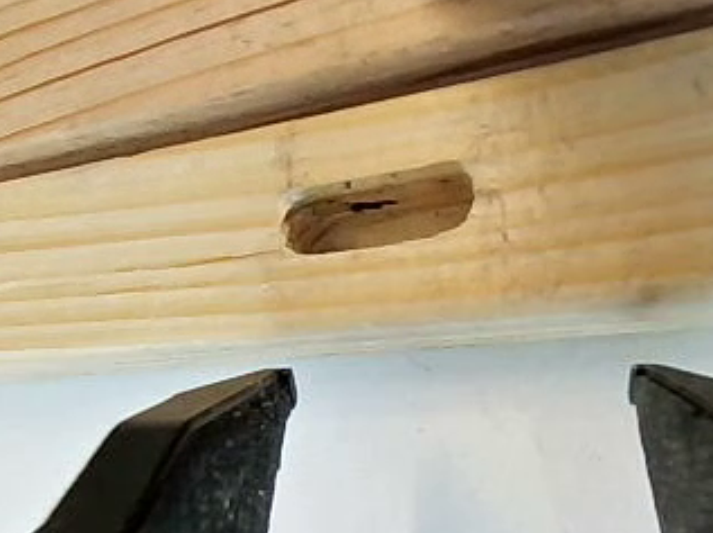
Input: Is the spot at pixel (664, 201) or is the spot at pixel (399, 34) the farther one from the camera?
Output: spot at pixel (399, 34)
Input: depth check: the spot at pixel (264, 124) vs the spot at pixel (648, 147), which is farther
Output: spot at pixel (264, 124)
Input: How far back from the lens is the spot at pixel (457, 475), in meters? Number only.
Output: 0.115
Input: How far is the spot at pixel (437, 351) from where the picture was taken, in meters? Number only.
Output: 0.123
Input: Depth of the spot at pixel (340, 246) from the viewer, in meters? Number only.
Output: 0.119
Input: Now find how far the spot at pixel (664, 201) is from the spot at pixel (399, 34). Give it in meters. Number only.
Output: 0.051
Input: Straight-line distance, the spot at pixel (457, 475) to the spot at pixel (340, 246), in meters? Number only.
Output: 0.045
